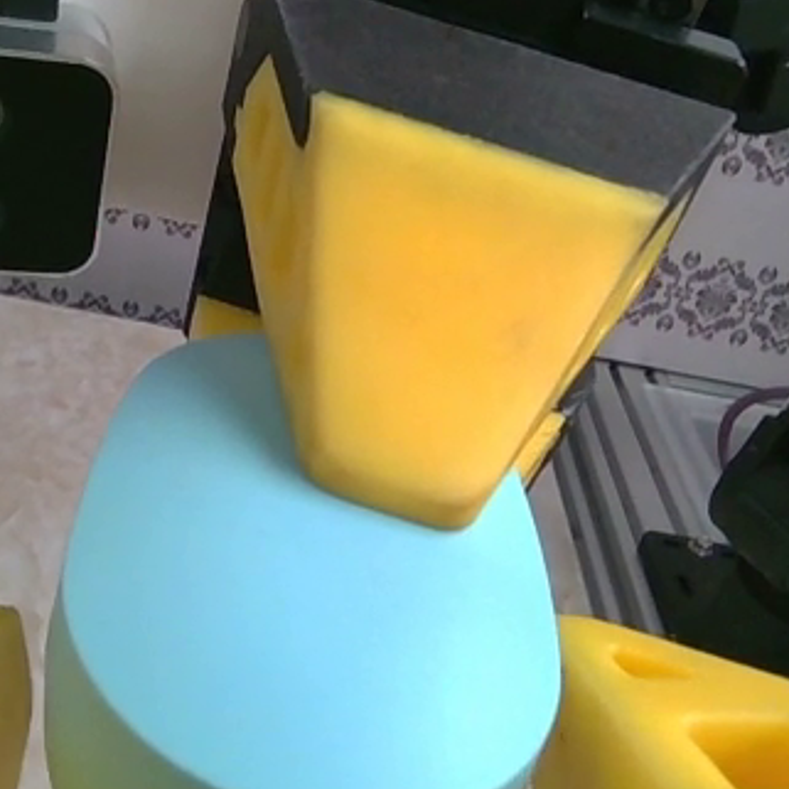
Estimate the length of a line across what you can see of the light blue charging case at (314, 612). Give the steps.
True span ≈ 3.9 cm
Endpoints: (55, 612), (551, 612)
Apparent span = 551 − 55 = 496 px
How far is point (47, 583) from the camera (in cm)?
48.0
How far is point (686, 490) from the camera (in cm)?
63.8
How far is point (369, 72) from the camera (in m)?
0.100
